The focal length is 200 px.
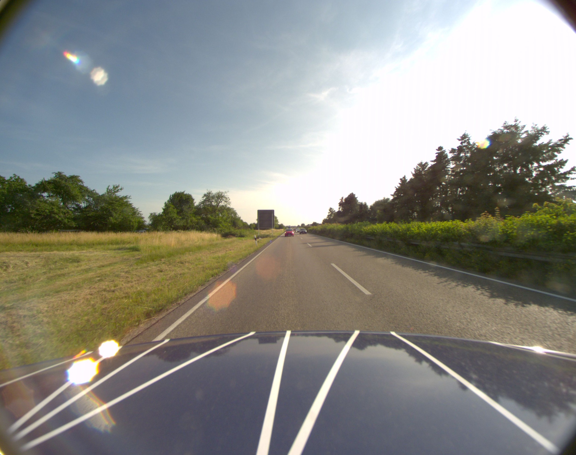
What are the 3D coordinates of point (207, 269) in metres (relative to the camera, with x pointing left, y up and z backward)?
(3.41, -1.65, -8.48)

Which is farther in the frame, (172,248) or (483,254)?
(172,248)

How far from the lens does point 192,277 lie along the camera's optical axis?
281 inches

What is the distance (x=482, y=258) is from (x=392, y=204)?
46222 mm

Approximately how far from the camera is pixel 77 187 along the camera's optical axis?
40813 mm

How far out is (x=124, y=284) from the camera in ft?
23.9

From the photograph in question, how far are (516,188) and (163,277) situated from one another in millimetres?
37981

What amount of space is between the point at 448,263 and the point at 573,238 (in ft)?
10.6

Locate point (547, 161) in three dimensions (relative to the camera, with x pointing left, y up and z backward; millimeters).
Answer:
(-31776, 8352, -24911)

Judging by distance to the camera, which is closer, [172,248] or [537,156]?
[172,248]

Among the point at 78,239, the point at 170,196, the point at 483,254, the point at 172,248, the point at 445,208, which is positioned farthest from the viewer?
the point at 170,196

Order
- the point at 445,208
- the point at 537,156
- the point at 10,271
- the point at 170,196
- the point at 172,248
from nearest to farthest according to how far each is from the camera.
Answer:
the point at 10,271, the point at 172,248, the point at 537,156, the point at 445,208, the point at 170,196

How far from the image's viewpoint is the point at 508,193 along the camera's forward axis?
81.6 feet

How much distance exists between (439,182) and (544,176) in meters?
12.3

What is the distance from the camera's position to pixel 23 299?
5.99 m

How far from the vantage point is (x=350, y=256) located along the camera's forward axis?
11.1 metres

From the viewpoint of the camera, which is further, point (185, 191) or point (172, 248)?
point (185, 191)

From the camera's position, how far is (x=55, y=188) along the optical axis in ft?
127

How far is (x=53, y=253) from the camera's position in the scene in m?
14.8

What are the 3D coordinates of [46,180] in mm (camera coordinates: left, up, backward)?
(45917, 9268, -38257)

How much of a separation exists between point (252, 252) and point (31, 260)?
12.5 metres

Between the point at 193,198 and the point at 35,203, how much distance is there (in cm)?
2823

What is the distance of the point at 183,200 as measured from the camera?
36.9 m
